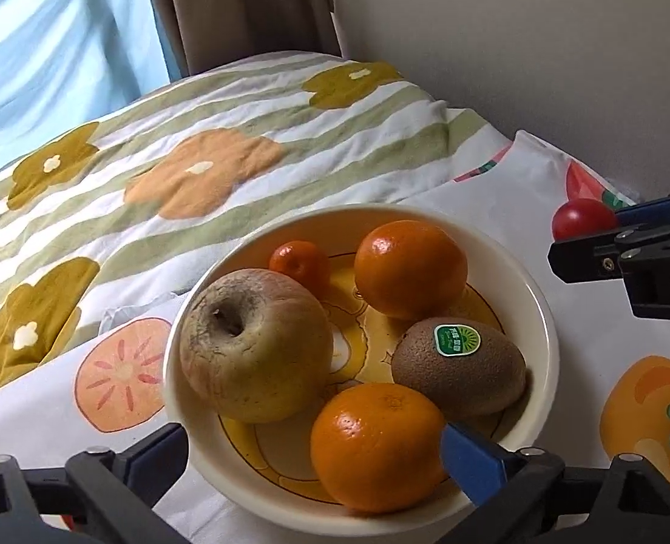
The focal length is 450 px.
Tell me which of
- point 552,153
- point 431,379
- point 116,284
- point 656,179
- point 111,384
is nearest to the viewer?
point 431,379

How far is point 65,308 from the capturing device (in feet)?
1.909

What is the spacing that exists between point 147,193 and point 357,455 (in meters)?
0.718

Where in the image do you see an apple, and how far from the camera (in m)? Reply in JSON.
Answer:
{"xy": [254, 345], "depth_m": 0.186}

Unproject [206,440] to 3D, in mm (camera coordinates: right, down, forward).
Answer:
(-61, 79, 197)

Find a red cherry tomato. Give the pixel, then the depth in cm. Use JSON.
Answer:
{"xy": [582, 216], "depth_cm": 16.7}

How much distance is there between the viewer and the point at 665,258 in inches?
3.79

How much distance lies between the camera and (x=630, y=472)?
0.081 metres

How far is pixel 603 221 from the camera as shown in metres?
0.164

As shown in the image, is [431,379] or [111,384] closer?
[431,379]

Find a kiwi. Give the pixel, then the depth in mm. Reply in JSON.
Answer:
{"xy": [461, 370], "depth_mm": 191}

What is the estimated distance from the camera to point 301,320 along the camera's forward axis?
19.5 centimetres

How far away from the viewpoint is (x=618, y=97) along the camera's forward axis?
25.54 inches

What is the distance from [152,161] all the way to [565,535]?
0.928 meters

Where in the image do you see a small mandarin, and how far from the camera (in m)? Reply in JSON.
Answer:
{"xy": [300, 263], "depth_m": 0.262}

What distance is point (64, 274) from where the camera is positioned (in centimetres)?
63.5

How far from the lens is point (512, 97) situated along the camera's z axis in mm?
888

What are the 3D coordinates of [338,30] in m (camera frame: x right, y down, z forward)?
(0.020, -0.790, 1.326)

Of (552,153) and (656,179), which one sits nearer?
(552,153)

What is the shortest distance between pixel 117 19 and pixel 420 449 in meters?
1.542

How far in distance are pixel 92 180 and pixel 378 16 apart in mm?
863

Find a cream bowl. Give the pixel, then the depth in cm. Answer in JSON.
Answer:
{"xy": [543, 343], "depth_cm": 20.6}
